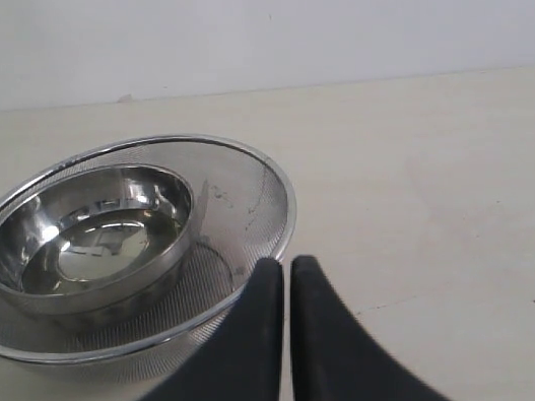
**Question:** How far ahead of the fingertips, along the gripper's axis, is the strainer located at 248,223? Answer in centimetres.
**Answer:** 25.8

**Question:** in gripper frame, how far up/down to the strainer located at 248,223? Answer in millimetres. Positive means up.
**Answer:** -119

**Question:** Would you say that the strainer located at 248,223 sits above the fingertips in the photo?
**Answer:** yes

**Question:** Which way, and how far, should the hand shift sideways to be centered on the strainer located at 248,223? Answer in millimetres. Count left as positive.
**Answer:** +29

